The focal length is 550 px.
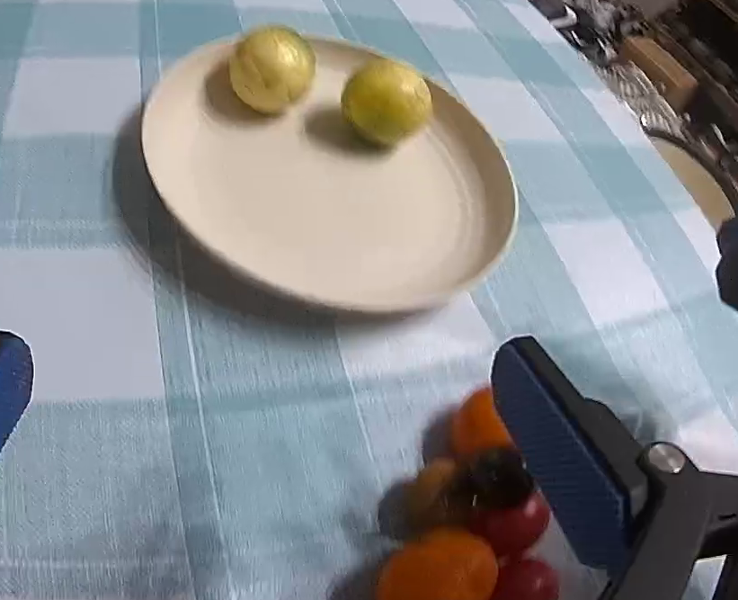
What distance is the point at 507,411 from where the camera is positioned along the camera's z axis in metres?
0.114

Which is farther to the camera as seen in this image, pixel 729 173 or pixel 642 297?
pixel 729 173

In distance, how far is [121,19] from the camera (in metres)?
0.318

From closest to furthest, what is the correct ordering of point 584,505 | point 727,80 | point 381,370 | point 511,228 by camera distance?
1. point 584,505
2. point 381,370
3. point 511,228
4. point 727,80

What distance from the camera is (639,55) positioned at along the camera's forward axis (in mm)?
1443

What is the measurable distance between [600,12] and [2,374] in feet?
7.123

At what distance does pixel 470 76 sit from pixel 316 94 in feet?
0.497

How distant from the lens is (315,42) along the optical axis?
318 mm

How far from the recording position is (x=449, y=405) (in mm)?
242

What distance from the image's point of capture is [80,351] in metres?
0.198

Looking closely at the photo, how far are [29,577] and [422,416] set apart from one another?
16.6cm

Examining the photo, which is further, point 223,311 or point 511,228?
point 511,228

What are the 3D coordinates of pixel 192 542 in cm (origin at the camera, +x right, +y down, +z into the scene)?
(-5.7, 8.9, 17.7)

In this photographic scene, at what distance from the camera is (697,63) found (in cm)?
143.6

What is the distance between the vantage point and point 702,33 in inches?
57.14

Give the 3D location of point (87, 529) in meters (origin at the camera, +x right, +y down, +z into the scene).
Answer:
(-0.092, 0.086, 0.165)

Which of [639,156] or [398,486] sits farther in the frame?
[639,156]

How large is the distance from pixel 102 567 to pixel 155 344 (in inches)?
3.70

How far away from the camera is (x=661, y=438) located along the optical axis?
270mm

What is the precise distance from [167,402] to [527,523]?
0.473 feet

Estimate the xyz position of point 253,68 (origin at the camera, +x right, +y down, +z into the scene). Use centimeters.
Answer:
(-5.9, -12.0, 26.6)

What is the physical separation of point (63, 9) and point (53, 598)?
0.366 meters

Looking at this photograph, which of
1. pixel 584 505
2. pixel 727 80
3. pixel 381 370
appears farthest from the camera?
pixel 727 80
